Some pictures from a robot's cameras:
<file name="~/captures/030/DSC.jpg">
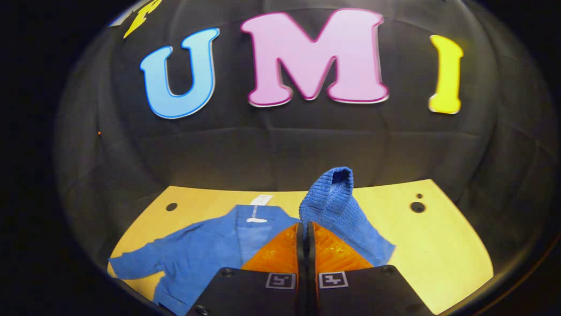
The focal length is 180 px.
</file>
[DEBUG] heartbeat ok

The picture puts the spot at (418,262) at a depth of 0.219 m.
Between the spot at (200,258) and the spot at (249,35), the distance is 0.649 m.
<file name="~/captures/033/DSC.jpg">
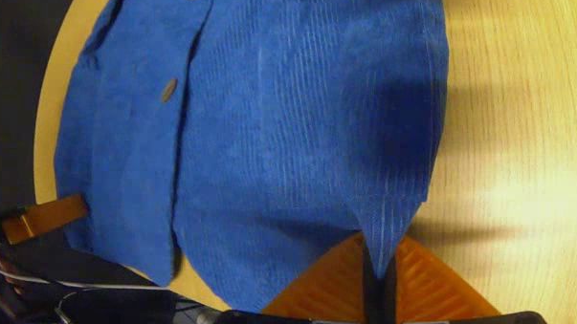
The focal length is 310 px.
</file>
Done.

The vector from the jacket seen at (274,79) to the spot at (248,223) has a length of 0.100 m.
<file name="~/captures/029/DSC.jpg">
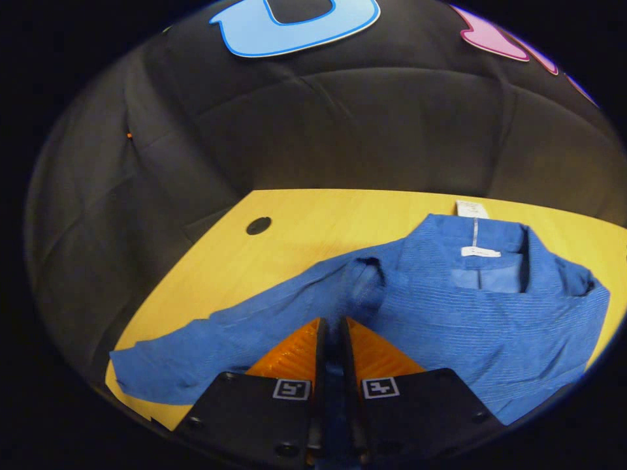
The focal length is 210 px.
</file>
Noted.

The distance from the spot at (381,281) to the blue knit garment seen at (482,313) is 0.113 m.
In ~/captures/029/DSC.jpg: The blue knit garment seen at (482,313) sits 0.131 m from the camera.
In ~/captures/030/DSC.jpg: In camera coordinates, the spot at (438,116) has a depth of 0.350 m.
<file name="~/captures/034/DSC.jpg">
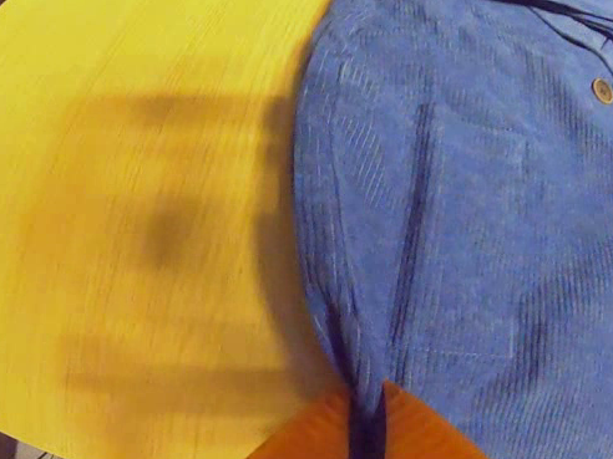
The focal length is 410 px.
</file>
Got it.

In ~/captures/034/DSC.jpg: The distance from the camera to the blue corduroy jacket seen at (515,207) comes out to 0.180 m.
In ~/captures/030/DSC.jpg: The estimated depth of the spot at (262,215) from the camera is 0.481 m.
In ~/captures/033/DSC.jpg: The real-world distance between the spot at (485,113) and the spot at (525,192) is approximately 0.055 m.
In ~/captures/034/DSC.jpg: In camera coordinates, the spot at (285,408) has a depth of 0.154 m.
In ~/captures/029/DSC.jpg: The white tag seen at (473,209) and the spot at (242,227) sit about 0.437 m from each other.
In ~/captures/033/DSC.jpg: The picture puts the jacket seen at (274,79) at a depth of 0.183 m.
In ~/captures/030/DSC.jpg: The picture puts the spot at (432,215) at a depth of 0.335 m.
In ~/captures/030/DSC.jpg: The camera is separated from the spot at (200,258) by 0.307 m.
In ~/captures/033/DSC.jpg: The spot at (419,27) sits 0.134 m from the camera.
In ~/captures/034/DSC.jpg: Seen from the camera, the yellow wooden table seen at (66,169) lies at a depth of 0.191 m.
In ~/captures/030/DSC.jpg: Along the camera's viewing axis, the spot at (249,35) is 0.346 m out.
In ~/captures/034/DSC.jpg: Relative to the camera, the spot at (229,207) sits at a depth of 0.184 m.
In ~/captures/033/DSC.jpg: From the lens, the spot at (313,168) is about 0.167 m away.
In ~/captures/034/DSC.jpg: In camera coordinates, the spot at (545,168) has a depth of 0.188 m.
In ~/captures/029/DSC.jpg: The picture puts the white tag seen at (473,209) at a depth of 0.279 m.
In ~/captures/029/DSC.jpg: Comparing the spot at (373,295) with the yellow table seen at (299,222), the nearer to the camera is the spot at (373,295).
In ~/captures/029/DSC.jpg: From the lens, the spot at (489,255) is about 0.191 m away.
